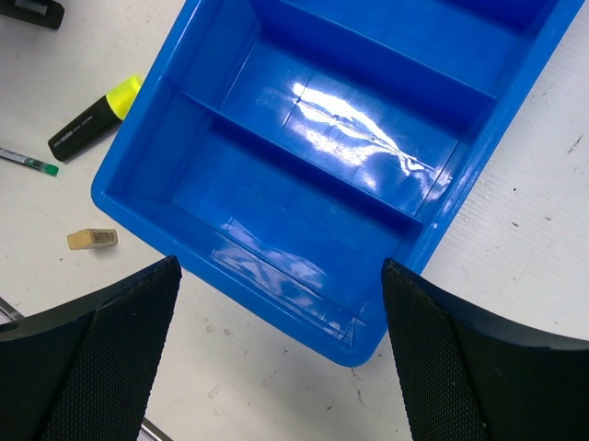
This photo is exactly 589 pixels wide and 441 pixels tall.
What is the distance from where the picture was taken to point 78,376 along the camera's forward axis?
0.08 meters

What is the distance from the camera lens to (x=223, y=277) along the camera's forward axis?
0.720 ft

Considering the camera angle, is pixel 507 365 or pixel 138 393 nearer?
pixel 507 365

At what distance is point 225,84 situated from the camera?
0.29 metres

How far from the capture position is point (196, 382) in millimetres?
302

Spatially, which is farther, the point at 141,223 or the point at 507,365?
the point at 141,223

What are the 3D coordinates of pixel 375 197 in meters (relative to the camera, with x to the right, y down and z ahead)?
(0.053, -0.018, 0.237)

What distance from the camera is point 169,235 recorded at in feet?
0.72

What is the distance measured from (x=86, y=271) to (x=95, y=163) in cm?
9.8

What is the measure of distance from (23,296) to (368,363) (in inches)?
12.66

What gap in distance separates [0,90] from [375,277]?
0.39 metres

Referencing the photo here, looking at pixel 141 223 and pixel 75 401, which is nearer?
pixel 75 401

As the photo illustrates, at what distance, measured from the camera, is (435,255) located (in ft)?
0.87

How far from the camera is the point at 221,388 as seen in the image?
29.8 centimetres

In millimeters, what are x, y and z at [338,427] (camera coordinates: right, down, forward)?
(34, 158, 279)

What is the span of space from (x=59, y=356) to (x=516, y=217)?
279mm

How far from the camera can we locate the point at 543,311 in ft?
0.83

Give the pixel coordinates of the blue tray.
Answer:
(276, 294)
